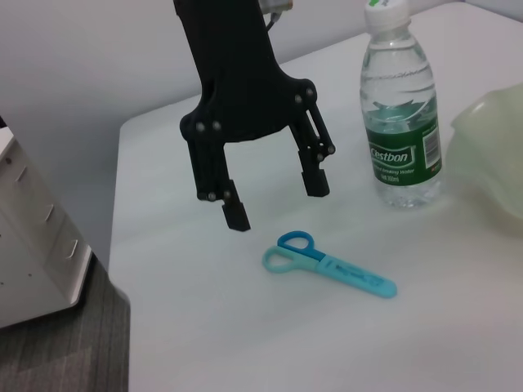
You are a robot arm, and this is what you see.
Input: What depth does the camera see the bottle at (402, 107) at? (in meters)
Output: 0.389 meters, roughly.
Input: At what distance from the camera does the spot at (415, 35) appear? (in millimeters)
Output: Estimated at 758 millimeters.
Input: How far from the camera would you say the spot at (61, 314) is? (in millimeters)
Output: 1678 millimeters, roughly.
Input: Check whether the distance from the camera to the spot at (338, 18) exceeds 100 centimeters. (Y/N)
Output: N.
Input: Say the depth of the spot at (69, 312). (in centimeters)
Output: About 167.5 centimeters from the camera.
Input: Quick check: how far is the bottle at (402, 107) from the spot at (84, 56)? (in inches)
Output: I get 21.2 inches.
